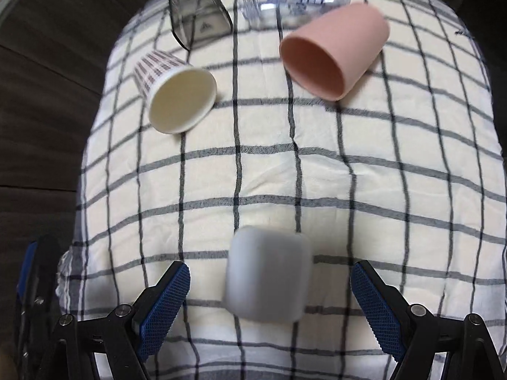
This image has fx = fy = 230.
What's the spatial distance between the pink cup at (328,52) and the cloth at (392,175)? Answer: 5.0 inches.
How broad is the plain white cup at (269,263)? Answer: 3.2 inches.
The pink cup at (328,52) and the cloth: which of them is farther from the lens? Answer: The cloth.
